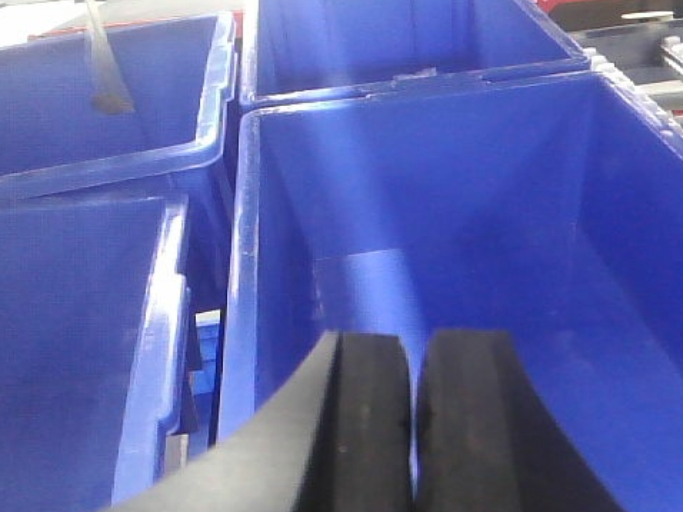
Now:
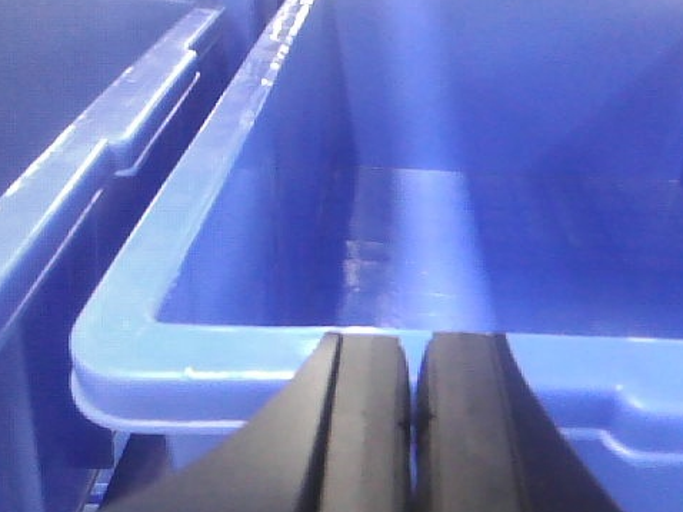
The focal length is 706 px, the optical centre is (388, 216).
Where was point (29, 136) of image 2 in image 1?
[39, 321]
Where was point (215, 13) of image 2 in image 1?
[182, 210]
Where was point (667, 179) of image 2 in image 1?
[568, 224]
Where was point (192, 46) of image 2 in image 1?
[176, 261]
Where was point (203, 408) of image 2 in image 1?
out of view
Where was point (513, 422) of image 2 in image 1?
on the gripper
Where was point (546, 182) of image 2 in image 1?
[471, 245]
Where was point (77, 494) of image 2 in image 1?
out of view
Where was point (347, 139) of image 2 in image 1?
[300, 242]
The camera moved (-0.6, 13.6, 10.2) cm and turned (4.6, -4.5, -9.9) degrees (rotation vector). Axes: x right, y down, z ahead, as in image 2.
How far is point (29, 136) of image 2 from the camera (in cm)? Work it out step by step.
Same point in image 1: (39, 321)
Lens distortion: small
Corrected for the turn = (39, 321) rotated by (-4.6, 4.5, 9.9) degrees = (85, 319)
Disparity in y = 319 − 136 = 183 px
Pixels from centre = 319 − 216 = 103 px
Depth = (focal length × move down − pixels from centre × move ahead) ÷ disparity = (706 × 13.6 − 103 × 10.2) ÷ 183 = (9601.6 − 1050.6) ÷ 183 = 8551 ÷ 183 = 46.7 cm
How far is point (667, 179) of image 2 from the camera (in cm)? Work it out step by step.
Same point in image 1: (568, 224)
Lens distortion: small
Corrected for the turn = (568, 224) rotated by (-4.6, 4.5, 9.9) degrees = (620, 318)
Disparity in y = 318 − 179 = 139 px
Pixels from centre = 318 − 216 = 102 px
Depth = (focal length × move down − pixels from centre × move ahead) ÷ disparity = (706 × 13.6 − 102 × 10.2) ÷ 139 = (9601.6 − 1040.4) ÷ 139 = 8561.2 ÷ 139 = 61.6 cm
